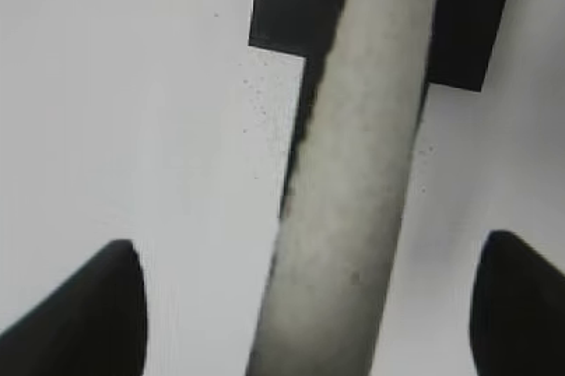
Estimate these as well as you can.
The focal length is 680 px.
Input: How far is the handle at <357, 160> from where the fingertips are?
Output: 39 millimetres
